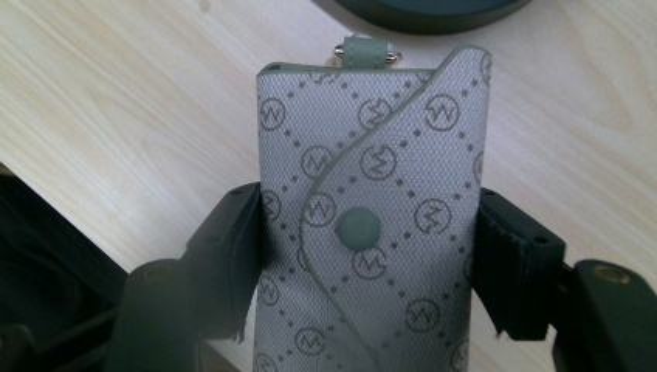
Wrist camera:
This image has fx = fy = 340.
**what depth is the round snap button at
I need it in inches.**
3.0 inches

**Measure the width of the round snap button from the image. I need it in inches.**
0.4 inches

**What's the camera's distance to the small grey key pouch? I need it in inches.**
3.0 inches

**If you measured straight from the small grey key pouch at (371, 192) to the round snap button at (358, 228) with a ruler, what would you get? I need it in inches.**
0.3 inches

